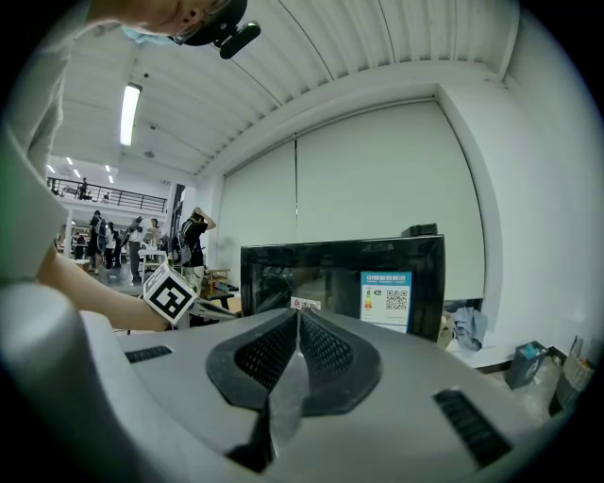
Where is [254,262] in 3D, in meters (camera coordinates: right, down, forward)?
(-0.105, 0.053, 0.297)

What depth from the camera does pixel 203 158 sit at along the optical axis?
241.2 cm

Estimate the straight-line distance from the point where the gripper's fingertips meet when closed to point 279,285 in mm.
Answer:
158

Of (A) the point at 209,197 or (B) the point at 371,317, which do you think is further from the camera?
(A) the point at 209,197

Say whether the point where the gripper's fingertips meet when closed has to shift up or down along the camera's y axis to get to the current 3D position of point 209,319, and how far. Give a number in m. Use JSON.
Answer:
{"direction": "down", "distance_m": 0.102}

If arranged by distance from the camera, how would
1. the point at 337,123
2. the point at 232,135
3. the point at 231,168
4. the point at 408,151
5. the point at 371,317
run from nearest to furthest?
the point at 371,317 → the point at 408,151 → the point at 337,123 → the point at 232,135 → the point at 231,168

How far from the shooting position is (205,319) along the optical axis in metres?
0.217

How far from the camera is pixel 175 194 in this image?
5.576m

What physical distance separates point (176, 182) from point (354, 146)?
3.835m

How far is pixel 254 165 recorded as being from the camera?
6.889 feet

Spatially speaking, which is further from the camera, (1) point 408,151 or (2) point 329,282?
(1) point 408,151

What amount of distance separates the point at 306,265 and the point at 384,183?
49.63 inches

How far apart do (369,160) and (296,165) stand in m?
0.860

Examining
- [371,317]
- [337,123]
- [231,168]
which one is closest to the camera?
[371,317]

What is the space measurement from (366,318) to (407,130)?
1.676 metres

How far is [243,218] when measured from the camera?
2.104 metres

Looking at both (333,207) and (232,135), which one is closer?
(333,207)

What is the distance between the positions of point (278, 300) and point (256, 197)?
1.985 metres

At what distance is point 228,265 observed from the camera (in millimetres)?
2244

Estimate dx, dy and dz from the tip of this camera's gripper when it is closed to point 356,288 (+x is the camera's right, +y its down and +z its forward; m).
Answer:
(0.082, 0.017, 0.079)

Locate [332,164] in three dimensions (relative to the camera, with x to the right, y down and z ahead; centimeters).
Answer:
(32.0, -78.6, 139.7)

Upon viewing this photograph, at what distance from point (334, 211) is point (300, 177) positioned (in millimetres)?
616

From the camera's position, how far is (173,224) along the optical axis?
5481mm

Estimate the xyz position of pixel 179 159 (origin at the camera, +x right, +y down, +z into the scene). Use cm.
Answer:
(-264.5, -169.3, 226.0)

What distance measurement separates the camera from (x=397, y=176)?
3.450 feet

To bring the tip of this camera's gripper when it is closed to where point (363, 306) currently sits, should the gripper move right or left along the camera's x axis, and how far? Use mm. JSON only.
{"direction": "right", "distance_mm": 92}

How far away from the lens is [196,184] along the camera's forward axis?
304.3 centimetres
